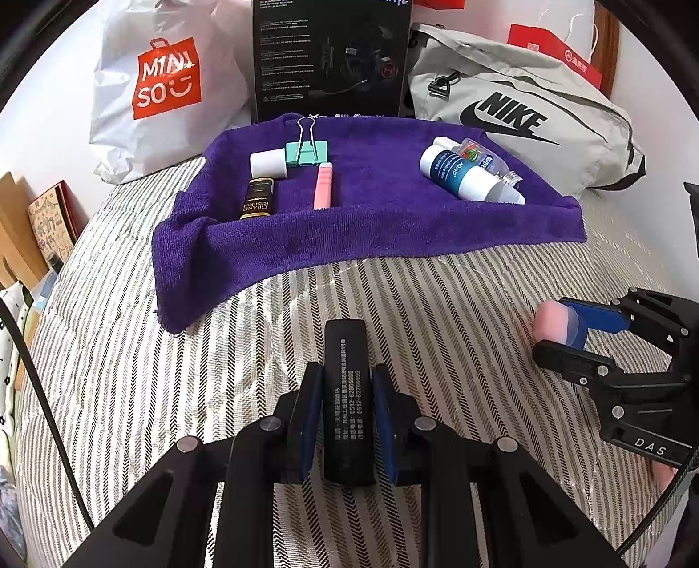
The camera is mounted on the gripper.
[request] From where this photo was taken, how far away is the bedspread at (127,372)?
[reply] Approx. 11.3 cm
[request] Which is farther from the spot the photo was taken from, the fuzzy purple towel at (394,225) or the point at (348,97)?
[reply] The point at (348,97)
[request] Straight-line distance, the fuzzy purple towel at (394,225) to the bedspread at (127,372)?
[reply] Approx. 18.1 cm
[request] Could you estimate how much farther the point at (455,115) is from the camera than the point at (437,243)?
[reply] Approx. 14.5 cm
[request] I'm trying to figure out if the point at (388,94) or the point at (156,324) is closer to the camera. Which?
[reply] The point at (156,324)
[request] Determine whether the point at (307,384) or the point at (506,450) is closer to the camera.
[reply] The point at (506,450)
